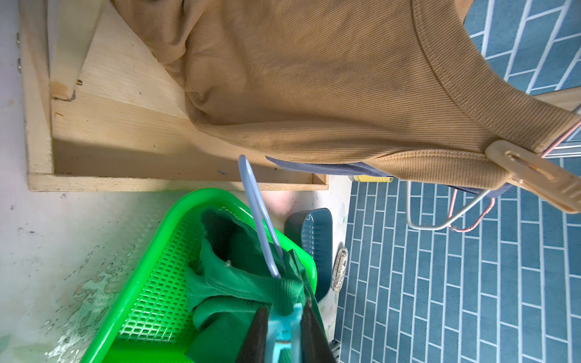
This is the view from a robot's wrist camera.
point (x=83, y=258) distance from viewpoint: 10 inches.
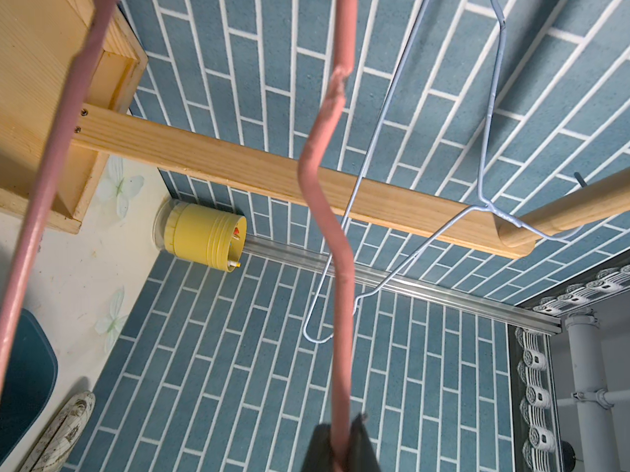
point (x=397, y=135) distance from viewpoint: 18 inches.
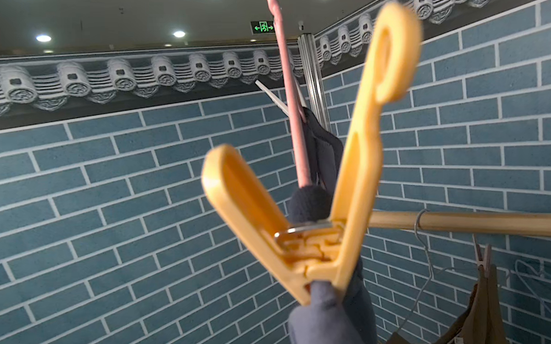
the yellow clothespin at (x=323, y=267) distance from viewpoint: 3 inches.
